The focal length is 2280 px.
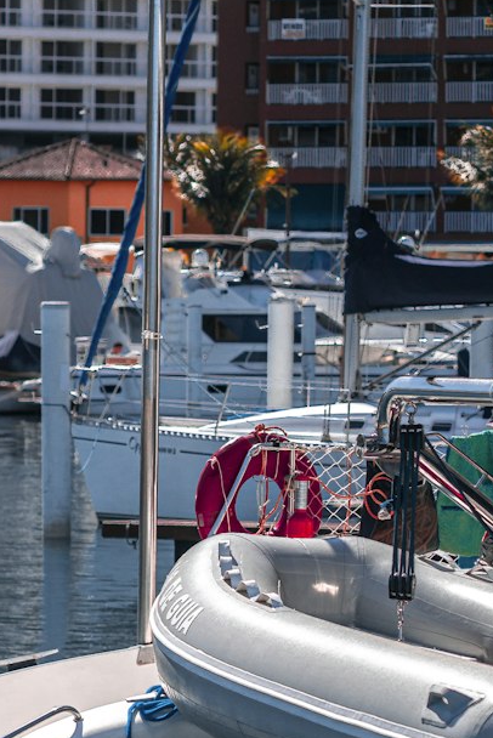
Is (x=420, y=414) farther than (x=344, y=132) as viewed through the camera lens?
No

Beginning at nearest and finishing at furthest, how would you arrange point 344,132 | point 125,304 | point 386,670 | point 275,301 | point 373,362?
1. point 386,670
2. point 275,301
3. point 373,362
4. point 125,304
5. point 344,132

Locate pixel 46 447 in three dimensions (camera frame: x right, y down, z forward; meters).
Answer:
(-2.20, 0.86, 25.26)

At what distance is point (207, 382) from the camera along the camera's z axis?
29628 mm

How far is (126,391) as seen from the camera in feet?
103

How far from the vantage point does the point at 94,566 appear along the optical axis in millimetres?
23854

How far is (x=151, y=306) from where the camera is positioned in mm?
9962

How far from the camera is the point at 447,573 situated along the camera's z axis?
9284mm

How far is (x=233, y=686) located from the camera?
763 cm

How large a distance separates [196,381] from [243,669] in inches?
862

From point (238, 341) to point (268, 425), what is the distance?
21937mm

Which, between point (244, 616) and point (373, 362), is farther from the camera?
point (373, 362)

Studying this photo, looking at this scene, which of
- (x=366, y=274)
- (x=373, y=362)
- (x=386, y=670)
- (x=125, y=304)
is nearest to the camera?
(x=386, y=670)

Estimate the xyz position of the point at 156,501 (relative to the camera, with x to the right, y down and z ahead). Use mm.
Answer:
(-395, 581, 10021)

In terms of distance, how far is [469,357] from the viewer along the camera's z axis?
26.4 meters

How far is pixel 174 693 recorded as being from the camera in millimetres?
8159

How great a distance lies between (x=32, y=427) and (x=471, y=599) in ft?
121

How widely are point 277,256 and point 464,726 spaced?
49.1 meters

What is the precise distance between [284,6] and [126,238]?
53.7 metres

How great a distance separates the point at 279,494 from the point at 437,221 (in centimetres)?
5841

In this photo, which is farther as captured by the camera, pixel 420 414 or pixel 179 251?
pixel 179 251

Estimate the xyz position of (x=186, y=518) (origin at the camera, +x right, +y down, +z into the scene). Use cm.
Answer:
(-62, 155, 2370)

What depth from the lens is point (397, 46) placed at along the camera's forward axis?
7369 cm
